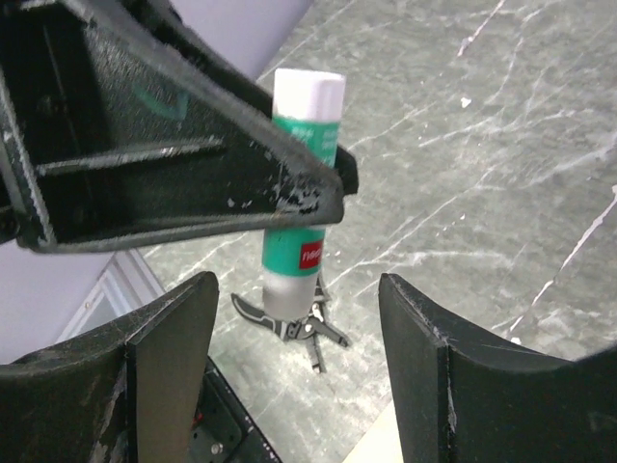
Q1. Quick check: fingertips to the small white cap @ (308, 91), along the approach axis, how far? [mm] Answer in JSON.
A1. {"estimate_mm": 16}

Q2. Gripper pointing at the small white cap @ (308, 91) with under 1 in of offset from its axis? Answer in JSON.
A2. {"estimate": false}

